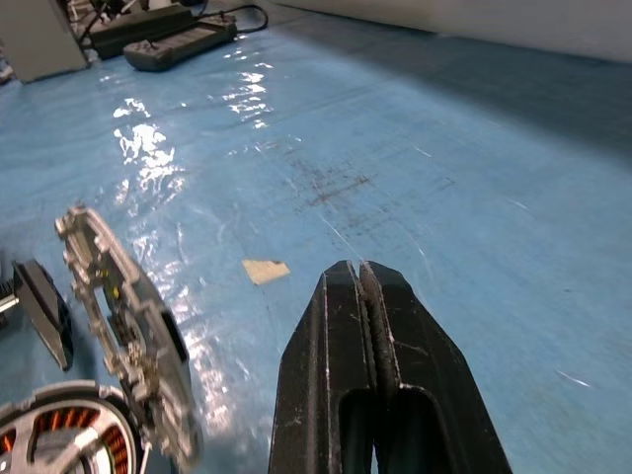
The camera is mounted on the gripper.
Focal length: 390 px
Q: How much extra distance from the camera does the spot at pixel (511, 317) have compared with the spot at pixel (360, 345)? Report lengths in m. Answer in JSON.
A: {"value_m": 0.146}
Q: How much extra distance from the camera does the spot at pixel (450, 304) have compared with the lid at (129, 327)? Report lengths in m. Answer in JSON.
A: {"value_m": 0.092}
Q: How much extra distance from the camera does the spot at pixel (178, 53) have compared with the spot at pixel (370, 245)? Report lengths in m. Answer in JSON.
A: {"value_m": 0.425}
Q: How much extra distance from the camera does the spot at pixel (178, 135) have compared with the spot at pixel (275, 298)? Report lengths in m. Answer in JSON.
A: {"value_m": 0.214}
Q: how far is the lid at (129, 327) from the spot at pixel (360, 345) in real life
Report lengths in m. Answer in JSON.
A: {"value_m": 0.096}
